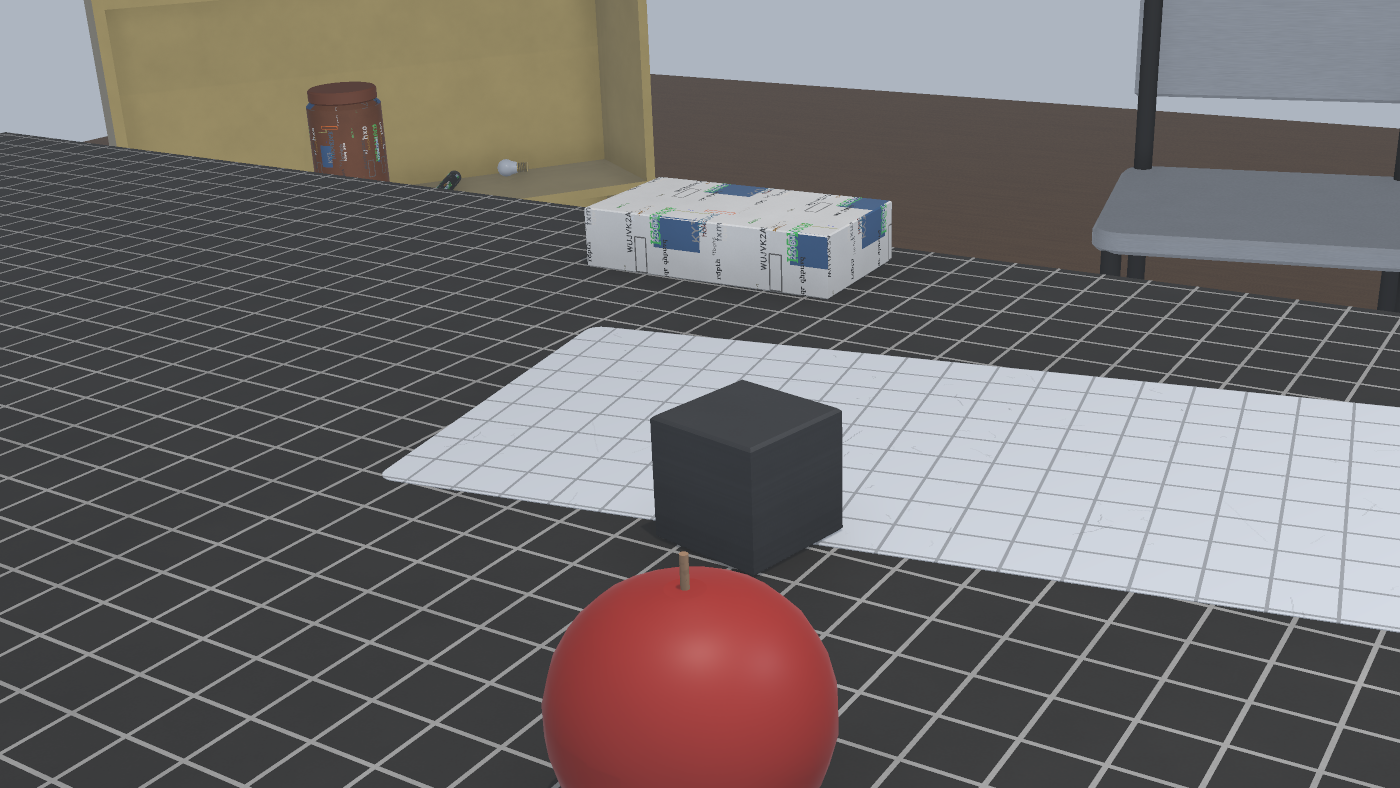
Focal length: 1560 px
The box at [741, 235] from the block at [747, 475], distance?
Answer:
35.3 centimeters
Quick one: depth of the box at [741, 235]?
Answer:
88.7 centimeters
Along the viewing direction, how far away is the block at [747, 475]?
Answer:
55.4 centimeters
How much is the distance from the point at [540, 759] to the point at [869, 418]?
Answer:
28.7 centimeters
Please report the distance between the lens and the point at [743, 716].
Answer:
38.5 centimeters
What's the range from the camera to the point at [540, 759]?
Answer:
46.7 centimeters
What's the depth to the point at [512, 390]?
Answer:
75.6 centimeters
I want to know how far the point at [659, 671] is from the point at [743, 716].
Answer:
2.4 centimeters
